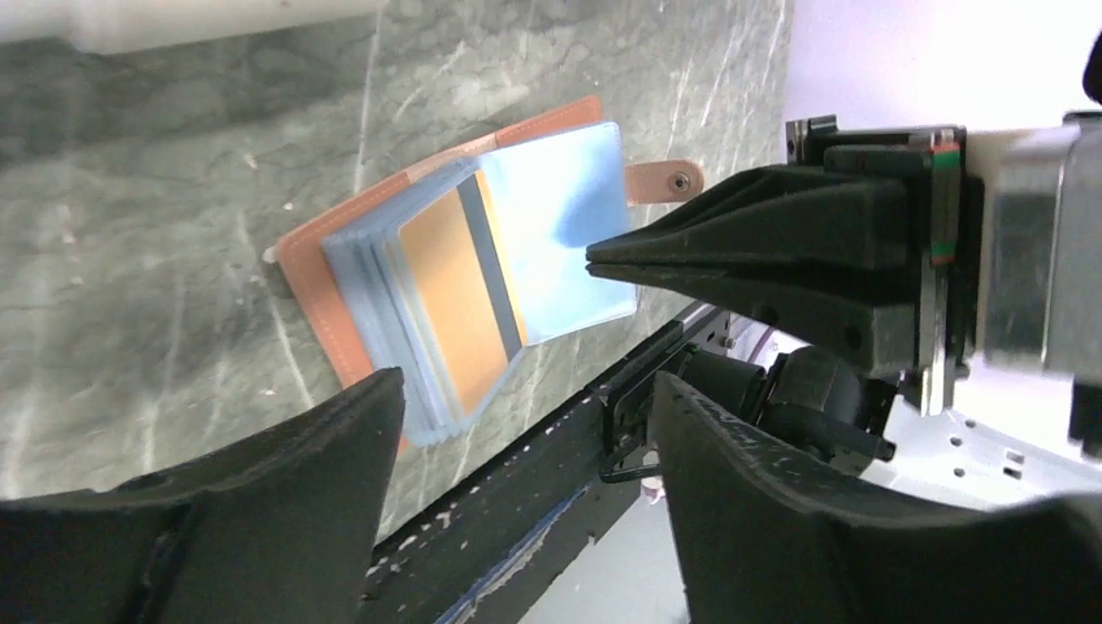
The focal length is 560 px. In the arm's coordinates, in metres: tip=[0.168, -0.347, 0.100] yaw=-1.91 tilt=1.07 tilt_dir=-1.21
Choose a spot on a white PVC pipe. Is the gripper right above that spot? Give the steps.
White PVC pipe: pixel (108, 26)
Going straight down, the gripper lands at: (346, 326)
Error right in the image ≈ -0.053 m
Error up in the image ≈ 0.086 m
Image right, in the arm's axes = (cos(yaw), sin(yaw)) = (cos(-1.91), sin(-1.91)) = (-0.333, -0.943)
Image up, in the arm's axes = (-sin(yaw), cos(yaw)) = (0.943, -0.333)
Move = error right × image right + error up × image up = -0.053 × (-0.333, -0.943) + 0.086 × (0.943, -0.333) = (0.099, 0.021) m
Target = tip + move = (0.168, -0.347) + (0.099, 0.021) = (0.267, -0.326) m
Distance to move = √(0.099² + 0.021²) = 0.101 m
Lined up (within 0.02 m)? 0.101 ≥ 0.02, so no
